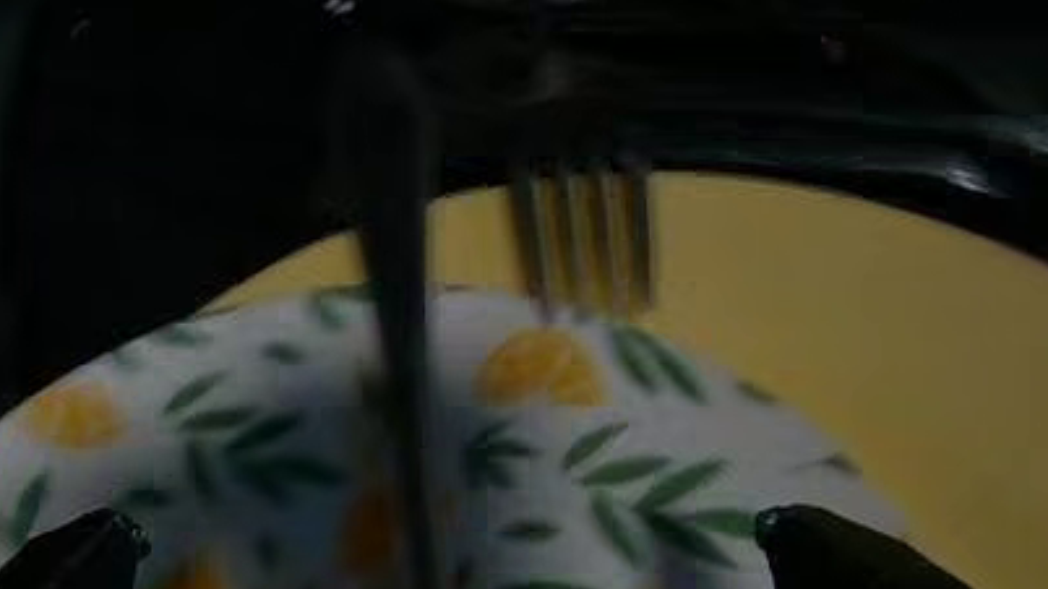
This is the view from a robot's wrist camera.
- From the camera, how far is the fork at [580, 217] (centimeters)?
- About 16.1 cm.
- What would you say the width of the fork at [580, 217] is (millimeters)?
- It measures about 20 mm.
